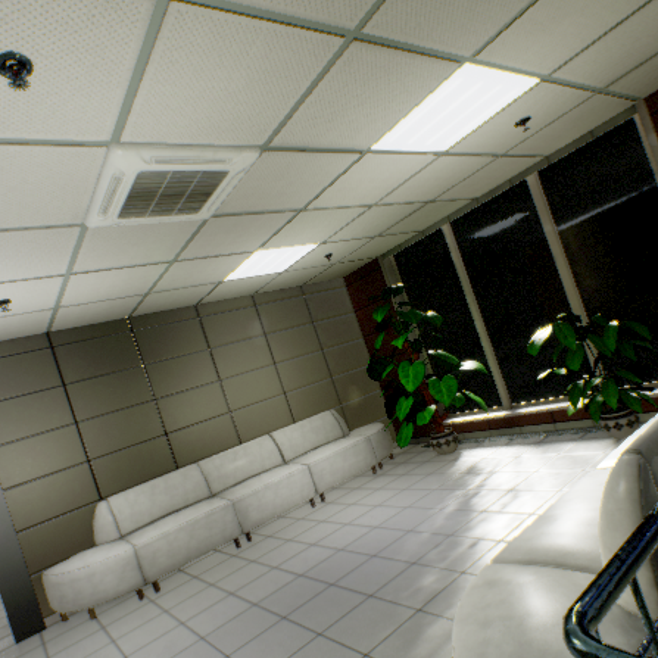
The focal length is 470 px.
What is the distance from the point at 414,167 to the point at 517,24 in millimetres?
1719

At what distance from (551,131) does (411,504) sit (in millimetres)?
4168

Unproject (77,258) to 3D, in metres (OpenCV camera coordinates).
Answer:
(-2.14, -0.58, 3.98)

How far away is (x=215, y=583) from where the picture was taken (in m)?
4.63

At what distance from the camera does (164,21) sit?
2.04m

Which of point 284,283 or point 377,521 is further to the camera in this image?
point 284,283

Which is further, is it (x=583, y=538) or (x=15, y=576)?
(x=15, y=576)

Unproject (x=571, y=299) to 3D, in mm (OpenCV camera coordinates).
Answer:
(3002, -333, 6007)

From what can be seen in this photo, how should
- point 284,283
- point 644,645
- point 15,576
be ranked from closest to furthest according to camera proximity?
point 644,645, point 15,576, point 284,283

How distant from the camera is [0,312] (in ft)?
15.0

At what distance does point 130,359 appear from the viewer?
20.5 feet

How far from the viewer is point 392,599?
3.26 m

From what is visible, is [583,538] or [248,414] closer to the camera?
[583,538]

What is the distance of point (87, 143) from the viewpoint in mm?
2627

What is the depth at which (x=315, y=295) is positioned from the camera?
27.7 feet

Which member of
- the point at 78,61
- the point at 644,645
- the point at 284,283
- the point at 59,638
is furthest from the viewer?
the point at 284,283

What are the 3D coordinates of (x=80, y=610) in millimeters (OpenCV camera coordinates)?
(-2648, 2997, 4676)

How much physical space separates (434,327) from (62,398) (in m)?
5.50

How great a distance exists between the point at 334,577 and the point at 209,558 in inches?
91.1

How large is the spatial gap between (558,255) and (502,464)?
2.67 m

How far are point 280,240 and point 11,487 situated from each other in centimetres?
415

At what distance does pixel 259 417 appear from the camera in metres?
7.14

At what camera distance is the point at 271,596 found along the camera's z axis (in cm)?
391
